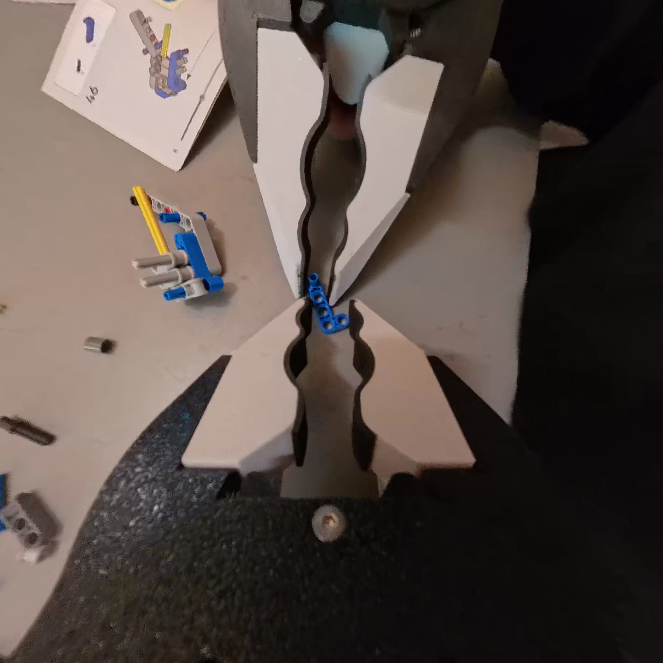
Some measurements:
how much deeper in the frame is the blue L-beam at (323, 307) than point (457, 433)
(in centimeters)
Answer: 7.9 centimetres.
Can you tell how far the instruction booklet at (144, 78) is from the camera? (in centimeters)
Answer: 16.6 centimetres.
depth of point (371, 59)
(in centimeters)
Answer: 11.1 centimetres.
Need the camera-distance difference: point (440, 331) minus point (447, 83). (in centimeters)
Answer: 5.8 centimetres.
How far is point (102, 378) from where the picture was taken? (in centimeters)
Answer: 13.9 centimetres.
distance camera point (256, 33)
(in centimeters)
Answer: 9.6 centimetres.
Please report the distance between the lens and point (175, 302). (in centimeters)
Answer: 15.0 centimetres.
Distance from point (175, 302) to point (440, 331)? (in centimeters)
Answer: 14.6 centimetres.
